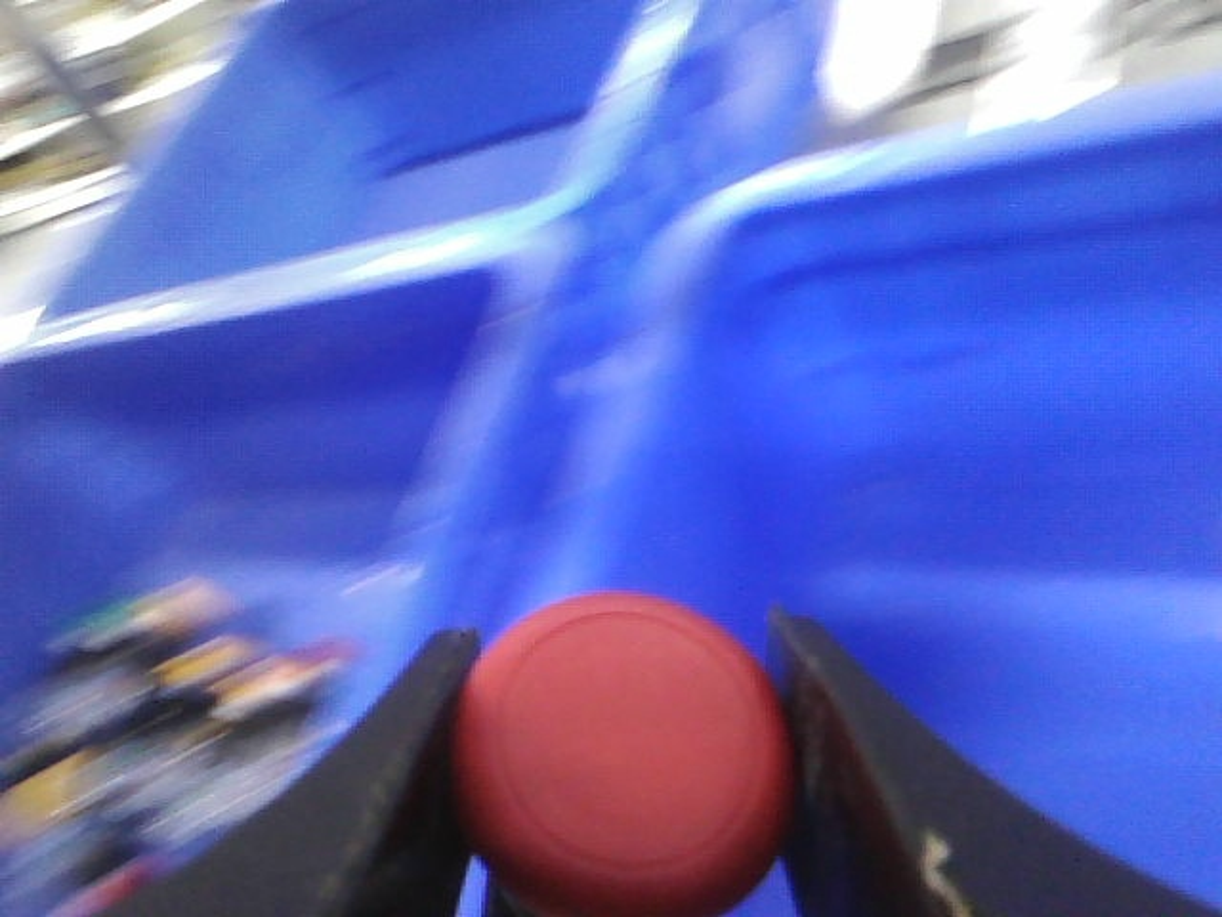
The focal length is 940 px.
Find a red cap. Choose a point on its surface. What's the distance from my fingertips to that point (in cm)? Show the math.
Where the fingertips would meet: pixel (629, 694), depth ≈ 11.7 cm
Red cap: pixel (625, 772), depth ≈ 9.7 cm
Forward = object depth − fingertip depth = 9.7 − 11.7 = -2.0 cm
Right of the fingertips ≈ -0.1 cm
Down from the fingertips ≈ 0.3 cm
Straight-line distance = √(forward² + right² + down²) = √((-2.0)² + (-0.1)² + 0.3²) = 2.0 cm
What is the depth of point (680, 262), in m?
0.300
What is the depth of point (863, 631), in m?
0.368
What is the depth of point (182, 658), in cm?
51.0
